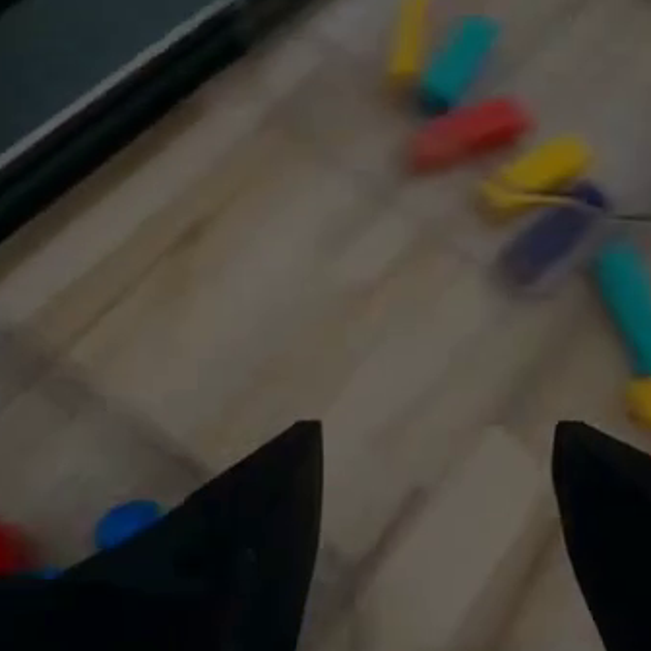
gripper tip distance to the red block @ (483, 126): 298 mm
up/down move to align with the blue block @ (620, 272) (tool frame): 27 mm down
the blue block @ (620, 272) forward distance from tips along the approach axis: 250 mm
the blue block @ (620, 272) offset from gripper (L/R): 119 mm to the right
